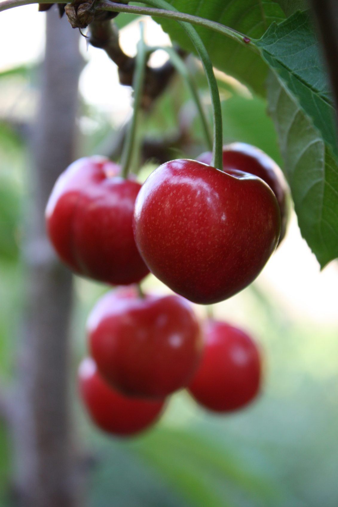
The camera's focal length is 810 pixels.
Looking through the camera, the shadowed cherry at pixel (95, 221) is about 15.2 centimetres away.
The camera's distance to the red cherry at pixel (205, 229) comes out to 12.0 centimetres.
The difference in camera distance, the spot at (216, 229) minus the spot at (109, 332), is -5.8 centimetres.
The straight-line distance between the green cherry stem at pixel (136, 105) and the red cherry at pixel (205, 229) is 4.5 centimetres.
